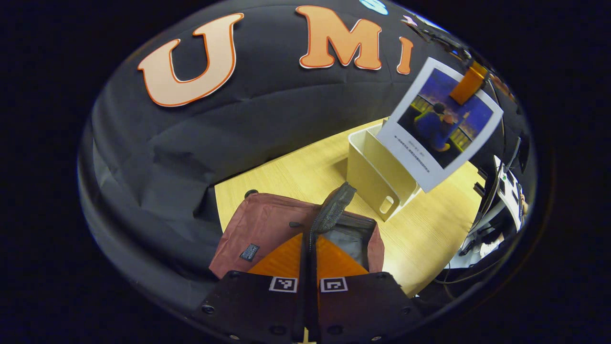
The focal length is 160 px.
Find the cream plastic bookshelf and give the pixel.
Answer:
(377,167)

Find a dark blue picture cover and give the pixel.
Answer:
[441, 122]

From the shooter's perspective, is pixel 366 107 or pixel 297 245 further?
pixel 366 107

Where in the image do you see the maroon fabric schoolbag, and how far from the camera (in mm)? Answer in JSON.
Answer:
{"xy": [267, 224], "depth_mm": 353}

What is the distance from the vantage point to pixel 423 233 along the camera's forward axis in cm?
33.3

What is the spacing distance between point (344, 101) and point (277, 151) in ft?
1.220

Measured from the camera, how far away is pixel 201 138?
15.30 inches

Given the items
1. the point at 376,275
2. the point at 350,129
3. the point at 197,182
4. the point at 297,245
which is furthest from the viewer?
the point at 350,129

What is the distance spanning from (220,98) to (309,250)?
1.460 feet

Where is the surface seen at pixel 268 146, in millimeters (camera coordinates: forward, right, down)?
(576, -139, -119)

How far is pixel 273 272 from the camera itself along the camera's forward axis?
0.077 m

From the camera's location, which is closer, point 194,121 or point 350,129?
point 194,121

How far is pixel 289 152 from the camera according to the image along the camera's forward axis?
677 millimetres

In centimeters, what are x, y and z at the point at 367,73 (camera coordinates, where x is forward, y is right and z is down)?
(45.4, 25.7, -46.2)

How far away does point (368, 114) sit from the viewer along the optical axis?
69.8 cm

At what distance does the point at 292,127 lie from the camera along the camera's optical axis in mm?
557

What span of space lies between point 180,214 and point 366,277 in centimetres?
56.9

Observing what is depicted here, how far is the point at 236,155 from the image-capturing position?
521 mm

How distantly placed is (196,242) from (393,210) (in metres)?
0.641

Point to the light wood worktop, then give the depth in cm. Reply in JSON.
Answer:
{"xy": [296, 177], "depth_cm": 58.2}

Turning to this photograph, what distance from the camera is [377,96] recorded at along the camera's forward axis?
59.6 centimetres
